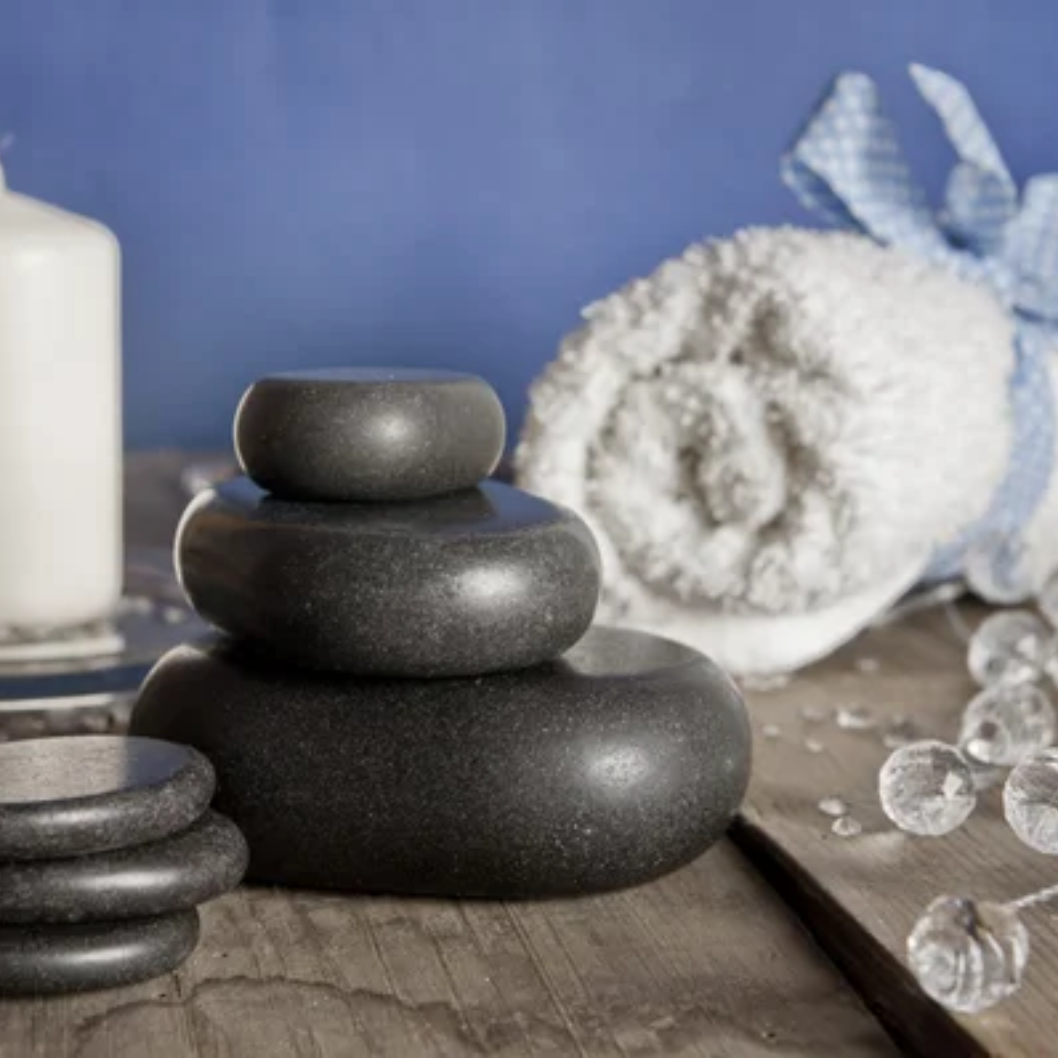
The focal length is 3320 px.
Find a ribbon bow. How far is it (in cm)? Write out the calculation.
Position in the image: (1019, 259)
Edge pixels: (854, 73), (1051, 466)
Apparent span = √((1051 − 854)² + (466 − 73)²) = 440 px
True span ≈ 11.1 cm
Distance from the camera = focal length × true span ÷ apparent span = 3320 × 11.1 ÷ 440 = 83.8 cm
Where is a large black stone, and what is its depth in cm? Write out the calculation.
Position in the image: (466, 766)
Edge pixels: (131, 724), (748, 772)
Apparent span = √((748 − 131)² + (772 − 724)²) = 619 px
True span ≈ 11.3 cm
Distance from the camera = focal length × true span ÷ apparent span = 3320 × 11.3 ÷ 619 = 60.6 cm
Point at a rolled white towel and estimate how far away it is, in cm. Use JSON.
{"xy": [825, 442], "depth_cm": 74.2}
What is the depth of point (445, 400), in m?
0.630
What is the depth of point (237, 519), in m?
0.624
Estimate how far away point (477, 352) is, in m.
1.123
